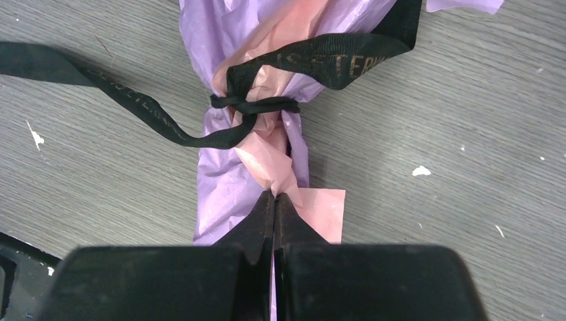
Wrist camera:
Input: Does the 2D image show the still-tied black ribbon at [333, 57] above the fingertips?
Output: yes
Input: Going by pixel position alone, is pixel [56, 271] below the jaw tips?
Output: yes
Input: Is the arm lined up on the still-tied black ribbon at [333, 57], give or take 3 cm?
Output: no
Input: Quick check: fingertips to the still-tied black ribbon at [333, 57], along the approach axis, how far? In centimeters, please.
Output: 4.5 cm
